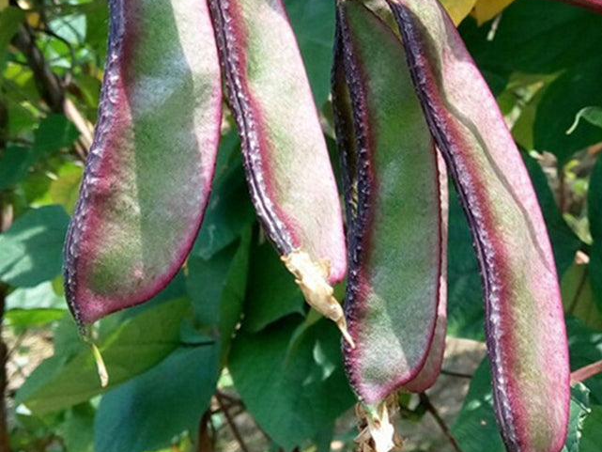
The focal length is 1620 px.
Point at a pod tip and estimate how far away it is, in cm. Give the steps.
Location: (316, 288)
Opposite edges: (292, 251), (354, 345)
Span in pixels = sqrt((354 - 292)^2 + (345 - 251)^2) = 113 px
Physical span: about 1.8 cm
Depth = focal length * physical span / span in pixels = 1620 * 1.8 / 113 = 25.8 cm
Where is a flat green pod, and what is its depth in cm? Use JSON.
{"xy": [143, 91], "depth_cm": 27.9}
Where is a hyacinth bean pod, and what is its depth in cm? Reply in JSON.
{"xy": [496, 234], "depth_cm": 27.4}
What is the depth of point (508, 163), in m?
0.28
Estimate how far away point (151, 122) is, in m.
0.28
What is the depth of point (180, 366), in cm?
47.5
